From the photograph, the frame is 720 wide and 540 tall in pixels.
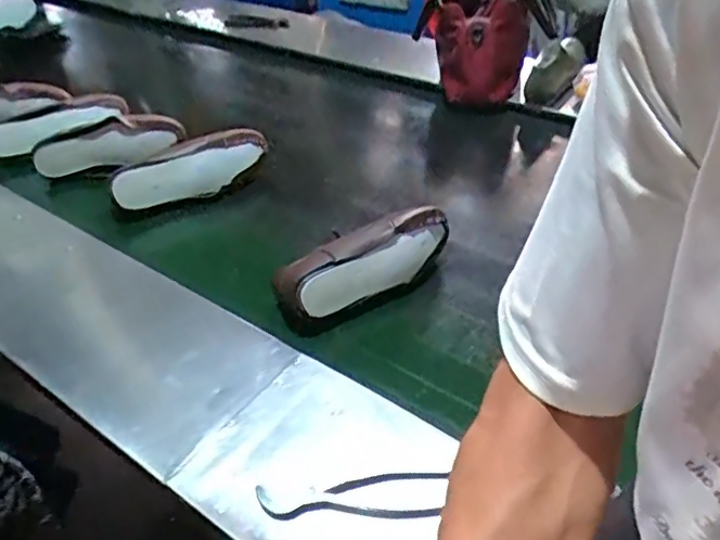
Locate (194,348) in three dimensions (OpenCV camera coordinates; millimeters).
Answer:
(-209, 99, 793)

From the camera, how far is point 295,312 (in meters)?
0.836

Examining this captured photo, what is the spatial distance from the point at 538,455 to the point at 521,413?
0.091ft

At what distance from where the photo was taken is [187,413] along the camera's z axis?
73.2cm

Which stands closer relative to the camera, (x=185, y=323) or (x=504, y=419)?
(x=504, y=419)

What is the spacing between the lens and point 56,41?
70.75 inches

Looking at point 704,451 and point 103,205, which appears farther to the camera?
point 103,205

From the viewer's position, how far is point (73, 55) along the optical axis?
1.879 meters

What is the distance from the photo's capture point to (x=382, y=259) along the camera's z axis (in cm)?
87.3

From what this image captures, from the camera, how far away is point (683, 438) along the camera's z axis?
0.298 meters

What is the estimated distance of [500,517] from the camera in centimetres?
33.8

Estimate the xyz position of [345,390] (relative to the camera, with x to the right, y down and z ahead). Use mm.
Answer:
(-17, 140, 729)

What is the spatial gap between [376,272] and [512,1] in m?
0.755

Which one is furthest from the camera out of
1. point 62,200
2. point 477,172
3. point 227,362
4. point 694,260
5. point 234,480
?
point 477,172

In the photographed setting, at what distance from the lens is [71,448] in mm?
1099

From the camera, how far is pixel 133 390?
753mm

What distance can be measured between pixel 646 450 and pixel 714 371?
0.068 metres

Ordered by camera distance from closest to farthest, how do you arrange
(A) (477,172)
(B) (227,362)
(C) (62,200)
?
(B) (227,362), (C) (62,200), (A) (477,172)

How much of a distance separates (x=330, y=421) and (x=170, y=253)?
59.8cm

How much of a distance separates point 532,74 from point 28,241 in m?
1.025

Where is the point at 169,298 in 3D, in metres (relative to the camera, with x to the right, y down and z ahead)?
(-0.261, 0.039, 0.863)

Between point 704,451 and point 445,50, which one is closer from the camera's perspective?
point 704,451

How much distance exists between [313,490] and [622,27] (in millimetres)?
521
